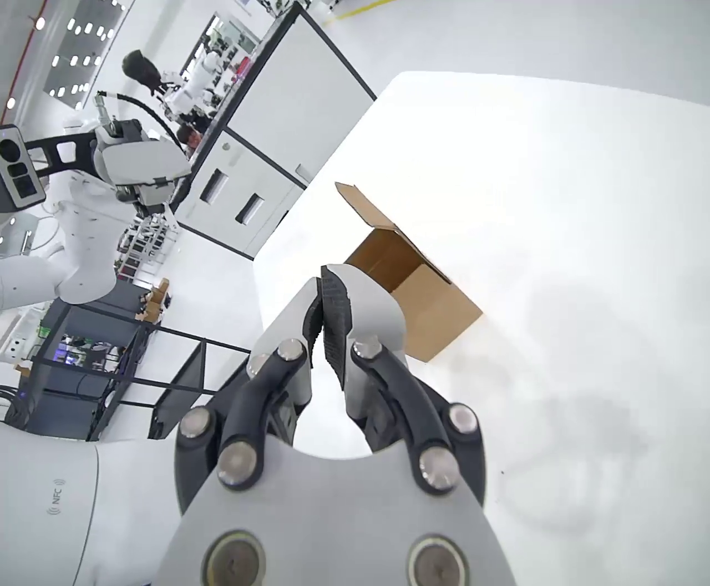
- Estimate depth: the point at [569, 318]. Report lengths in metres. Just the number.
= 0.211
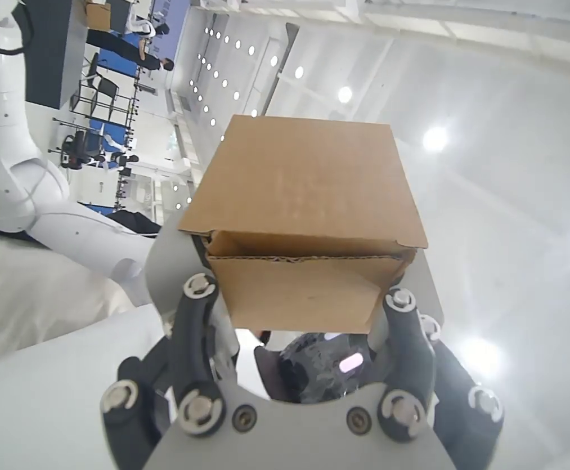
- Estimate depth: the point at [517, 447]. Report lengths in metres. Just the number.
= 3.894
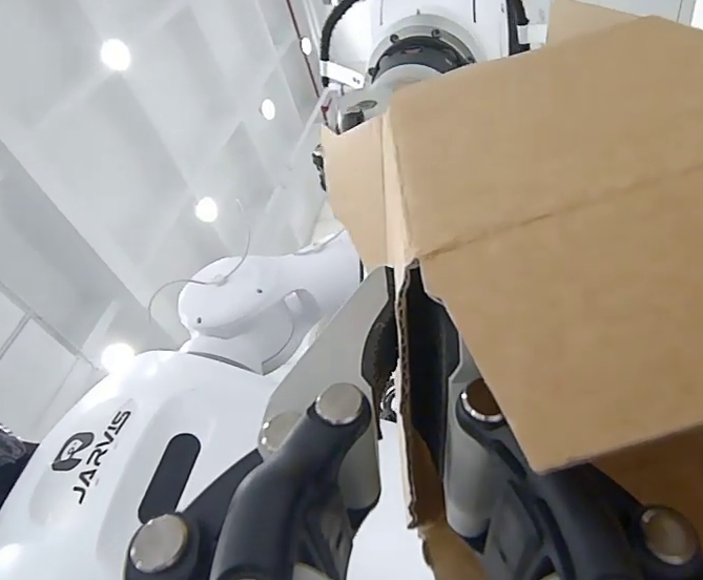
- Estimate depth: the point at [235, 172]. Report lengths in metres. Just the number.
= 5.693
